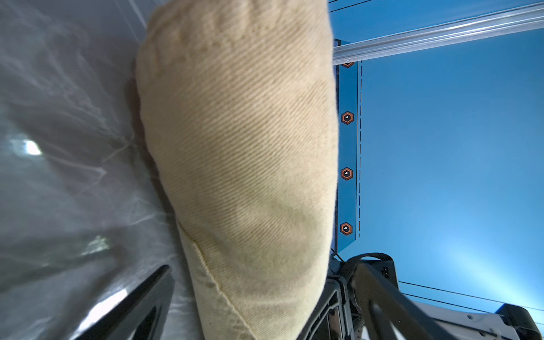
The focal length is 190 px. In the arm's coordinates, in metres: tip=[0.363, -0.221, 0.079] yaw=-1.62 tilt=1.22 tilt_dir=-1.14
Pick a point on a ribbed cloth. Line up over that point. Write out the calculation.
Ribbed cloth: pixel (235, 78)
Spot straight below the gripper: (237, 268)
Gap right in the image ≈ -0.038 m
Gap up in the image ≈ 0.076 m
Image right, in the arm's axes = (cos(yaw), sin(yaw)) = (cos(-1.62), sin(-1.62)) = (-0.049, -0.999)
Image up, in the arm's axes = (-sin(yaw), cos(yaw)) = (0.999, -0.049)
Move = gap right × image right + gap up × image up = -0.038 × (-0.049, -0.999) + 0.076 × (0.999, -0.049) = (0.078, 0.034) m
Goal = tip + move = (0.363, -0.221) + (0.078, 0.034) = (0.441, -0.187) m
Distance to move = √(0.078² + 0.034²) = 0.085 m
Lined up already (within 0.02 m)? 0.085 ≥ 0.02, so no
